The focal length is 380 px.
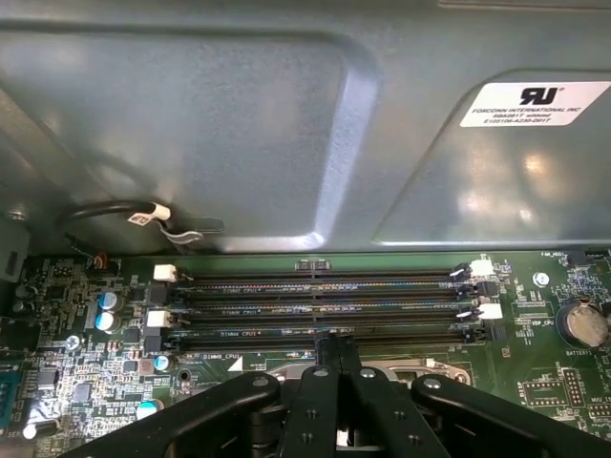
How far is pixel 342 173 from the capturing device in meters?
0.123

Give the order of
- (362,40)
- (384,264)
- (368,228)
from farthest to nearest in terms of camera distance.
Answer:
1. (384,264)
2. (368,228)
3. (362,40)

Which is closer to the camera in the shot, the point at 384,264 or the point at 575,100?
the point at 575,100

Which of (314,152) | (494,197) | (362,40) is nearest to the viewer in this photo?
(362,40)

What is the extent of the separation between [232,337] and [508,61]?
14.8cm

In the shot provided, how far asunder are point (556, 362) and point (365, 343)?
0.093 meters

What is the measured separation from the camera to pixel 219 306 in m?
0.178

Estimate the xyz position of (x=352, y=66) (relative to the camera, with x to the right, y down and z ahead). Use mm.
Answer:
(10, -36, 80)

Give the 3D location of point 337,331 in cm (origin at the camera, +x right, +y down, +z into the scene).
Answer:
(1.5, 4.6, 17.7)

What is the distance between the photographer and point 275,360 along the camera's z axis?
0.563ft

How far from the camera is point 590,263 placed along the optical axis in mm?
199

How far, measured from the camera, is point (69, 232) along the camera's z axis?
14.7cm

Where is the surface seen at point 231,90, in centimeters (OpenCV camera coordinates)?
(-1.8, -3.4, 8.9)

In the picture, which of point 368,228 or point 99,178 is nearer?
point 99,178

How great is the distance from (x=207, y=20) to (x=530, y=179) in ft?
0.378

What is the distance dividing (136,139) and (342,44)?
0.209 feet

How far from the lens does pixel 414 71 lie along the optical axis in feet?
0.261

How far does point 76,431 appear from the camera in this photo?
15.7 centimetres

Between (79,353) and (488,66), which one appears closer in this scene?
(488,66)

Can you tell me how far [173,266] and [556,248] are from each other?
195 millimetres

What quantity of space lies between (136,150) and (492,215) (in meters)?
0.138

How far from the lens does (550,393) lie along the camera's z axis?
17.5cm

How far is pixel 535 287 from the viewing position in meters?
0.192
